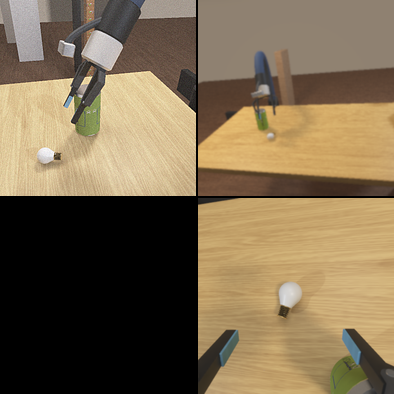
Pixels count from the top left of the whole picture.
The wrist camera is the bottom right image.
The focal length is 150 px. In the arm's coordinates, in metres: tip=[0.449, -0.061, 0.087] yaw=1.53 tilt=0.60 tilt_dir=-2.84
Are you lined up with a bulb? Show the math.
Bulb: pixel (288, 297)
Where the gripper would land, going straight down: (306, 336)
Error right in the picture ≈ -0.019 m
Error up in the picture ≈ 0.051 m
Picture right, in the arm's axes = (cos(yaw), sin(yaw)) = (cos(1.53), sin(1.53)) = (0.041, 0.999)
Picture up, in the arm's axes = (-sin(yaw), cos(yaw)) = (-0.999, 0.041)
Move = error right · picture right + error up · picture up = -0.019 · (0.041, 0.999) + 0.051 · (-0.999, 0.041) = (-0.052, -0.017) m
New position = tip + move = (0.449, -0.061) + (-0.052, -0.017) = (0.397, -0.078) m
Length of the move = √((-0.052)² + (-0.017)²) = 0.055 m
Lined up (within 0.02 m)? 0.055 ≥ 0.02, so no
